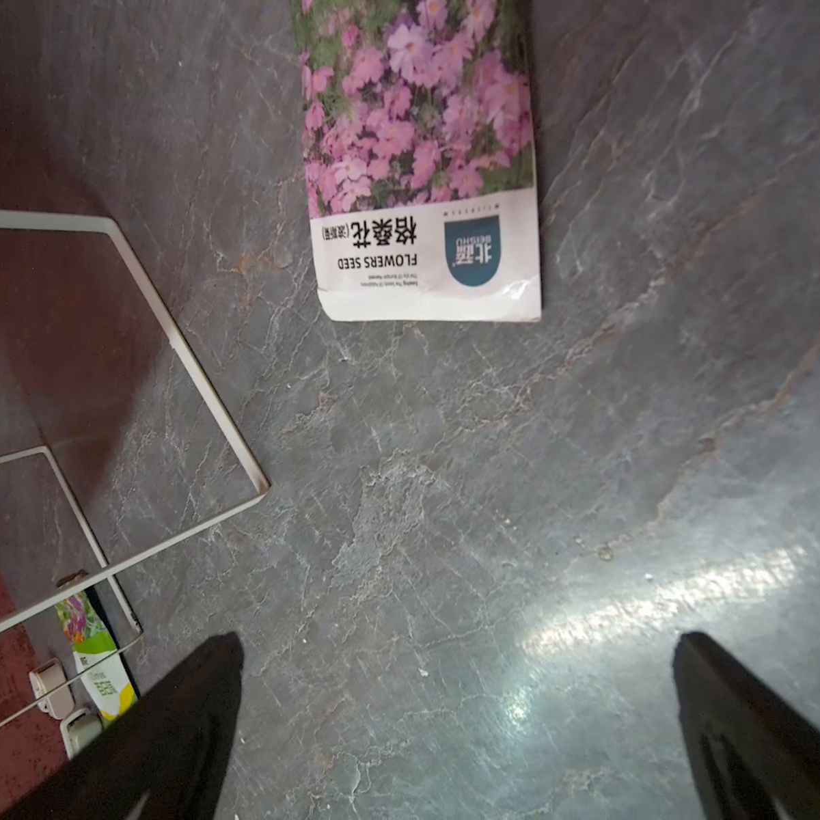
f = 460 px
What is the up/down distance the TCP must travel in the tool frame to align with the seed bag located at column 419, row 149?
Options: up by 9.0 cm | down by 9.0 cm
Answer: up by 9.0 cm
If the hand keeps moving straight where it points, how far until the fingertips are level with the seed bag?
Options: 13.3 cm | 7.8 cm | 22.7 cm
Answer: 13.3 cm
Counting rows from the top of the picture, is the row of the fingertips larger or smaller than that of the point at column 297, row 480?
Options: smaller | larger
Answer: larger
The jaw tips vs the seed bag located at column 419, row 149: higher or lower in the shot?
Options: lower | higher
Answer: lower
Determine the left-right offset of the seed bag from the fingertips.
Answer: left by 1.4 cm
